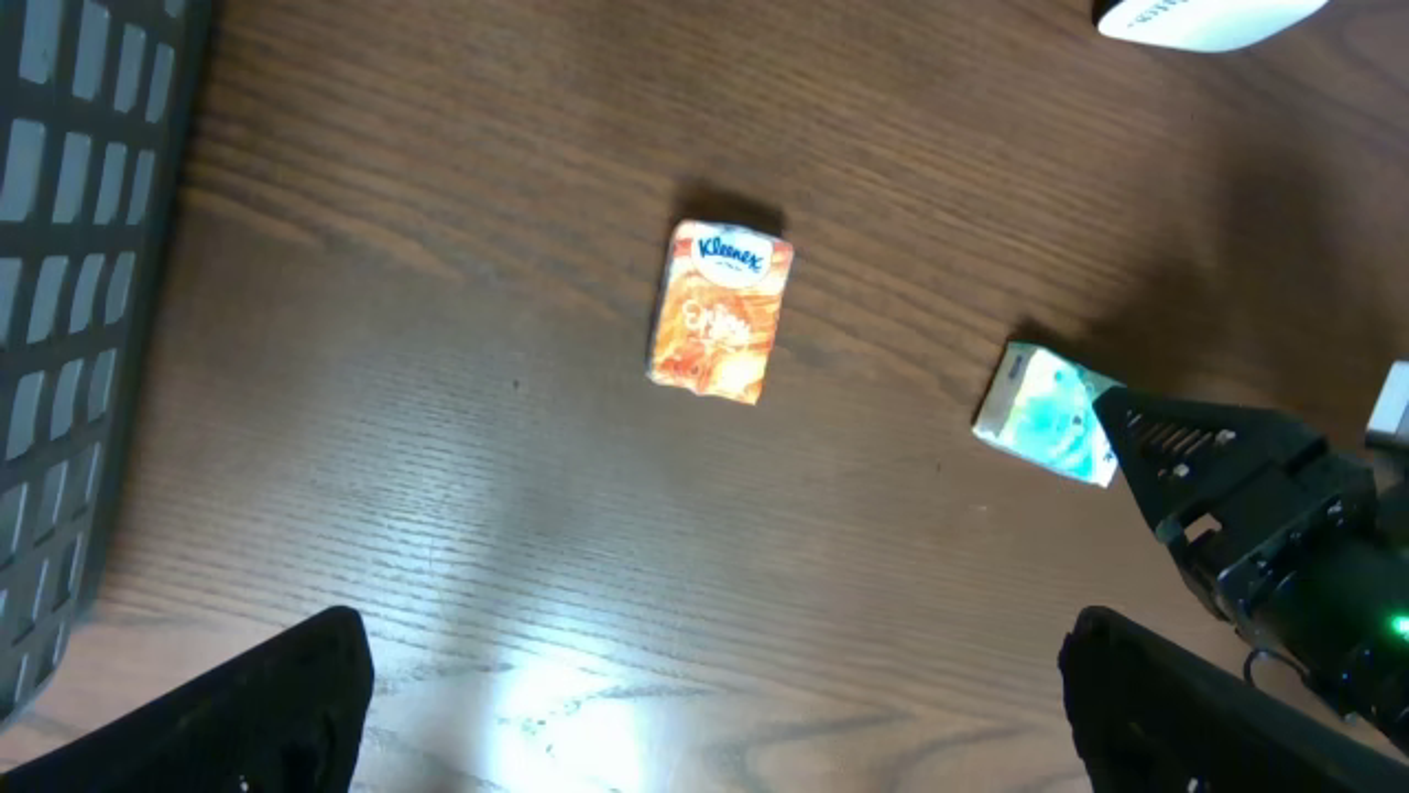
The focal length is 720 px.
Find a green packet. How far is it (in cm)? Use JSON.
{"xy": [1035, 421], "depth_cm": 35.4}
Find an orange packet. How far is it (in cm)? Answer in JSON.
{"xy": [732, 263], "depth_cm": 31.1}
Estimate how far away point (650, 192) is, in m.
0.33
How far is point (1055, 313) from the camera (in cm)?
38.1
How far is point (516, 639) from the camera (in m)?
0.35
